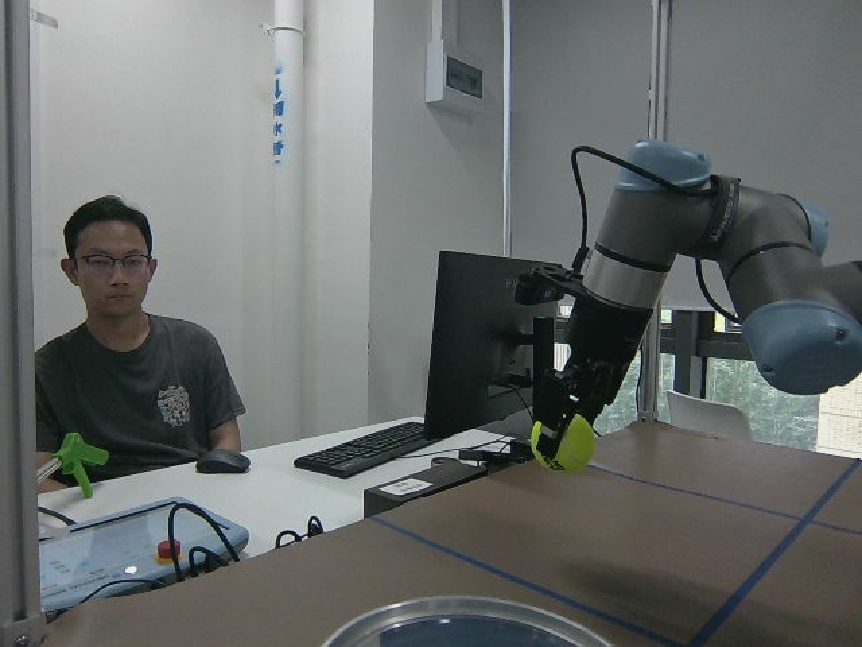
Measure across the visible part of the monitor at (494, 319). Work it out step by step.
Physical size: about 32.1 cm
Endpoints: (484, 428), (500, 257)
Size in pixels = sqrt((500 - 484)^2 + (428 - 257)^2) = 172 px
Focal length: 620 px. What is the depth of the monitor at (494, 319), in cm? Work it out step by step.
Depth = focal length * physical size / size in pixels = 620 * 32.1 / 172 = 115.7 cm
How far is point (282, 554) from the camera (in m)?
0.677
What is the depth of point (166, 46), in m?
2.320
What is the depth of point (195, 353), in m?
1.562
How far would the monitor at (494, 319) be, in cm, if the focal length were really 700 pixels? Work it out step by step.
Depth = focal length * physical size / size in pixels = 700 * 32.1 / 172 = 130.6 cm
